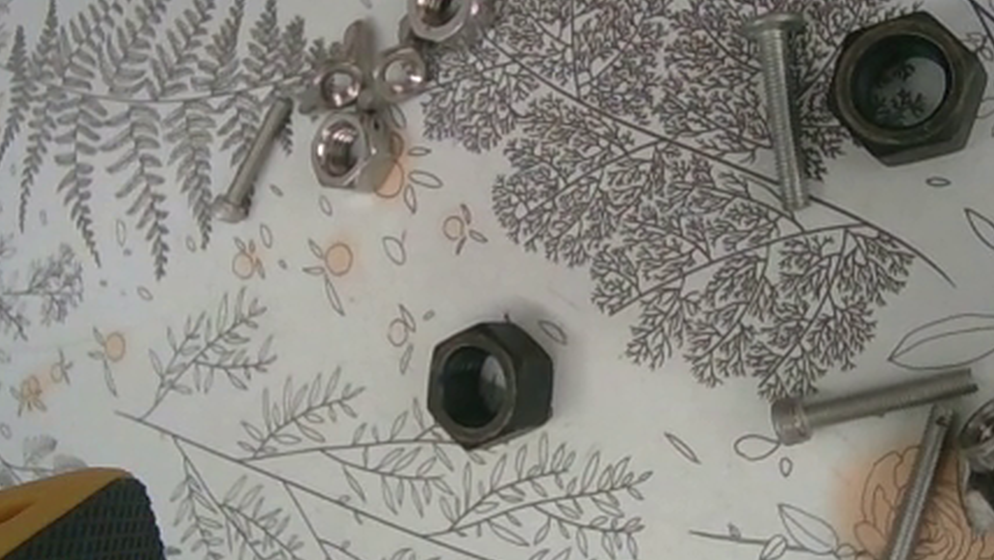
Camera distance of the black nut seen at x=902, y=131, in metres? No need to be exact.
0.15 metres
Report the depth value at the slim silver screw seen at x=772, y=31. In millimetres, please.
173 millimetres
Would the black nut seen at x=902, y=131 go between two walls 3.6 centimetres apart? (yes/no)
Yes
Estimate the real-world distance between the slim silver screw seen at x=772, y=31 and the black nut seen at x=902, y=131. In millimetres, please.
33 millimetres
